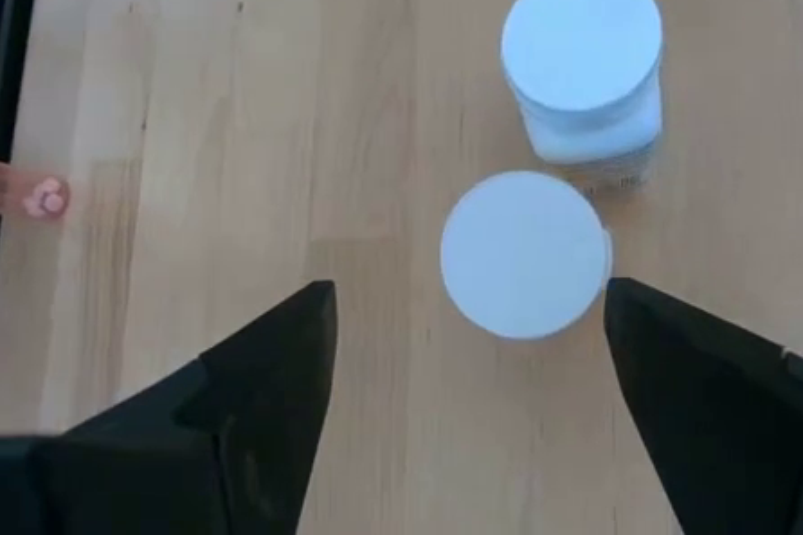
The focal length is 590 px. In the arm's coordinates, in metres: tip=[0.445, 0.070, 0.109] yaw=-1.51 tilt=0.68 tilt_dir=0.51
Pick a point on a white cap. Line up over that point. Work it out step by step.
White cap: at (526, 245)
Spot straight below the gripper: (528, 320)
Error right in the picture ≈ 0.001 m
Error up in the picture ≈ 0.020 m
Picture right, in the arm's axes = (cos(yaw), sin(yaw)) = (cos(-1.51), sin(-1.51)) = (0.061, -0.998)
Picture up, in the arm's axes = (-sin(yaw), cos(yaw)) = (0.998, 0.061)
Move = error right * picture right + error up * picture up = 0.001 * (0.061, -0.998) + 0.020 * (0.998, 0.061) = (0.020, 0.000) m
Goal = tip + move = (0.445, 0.070) + (0.020, 0.000) = (0.465, 0.070) m
Length of the move = sqrt(0.020^2 + 0.000^2) = 0.02000 m
Lined up before the move (within 0.02 m)? 0.02000 >= 0.02, so no
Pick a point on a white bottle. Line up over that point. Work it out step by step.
White bottle: at (582, 40)
Spot straight below the gripper: (528, 320)
Error right in the picture ≈ 0.020 m
Error up in the picture ≈ 0.065 m
Picture right, in the arm's axes = (cos(yaw), sin(yaw)) = (cos(-1.51), sin(-1.51)) = (0.061, -0.998)
Picture up, in the arm's axes = (-sin(yaw), cos(yaw)) = (0.998, 0.061)
Move = error right * picture right + error up * picture up = 0.020 * (0.061, -0.998) + 0.065 * (0.998, 0.061) = (0.066, -0.016) m
Goal = tip + move = (0.445, 0.070) + (0.066, -0.016) = (0.511, 0.054) m
Length of the move = sqrt(0.066^2 + (-0.016)^2) = 0.068 m
Lined up before the move (within 0.02 m)? 0.068 >= 0.02, so no
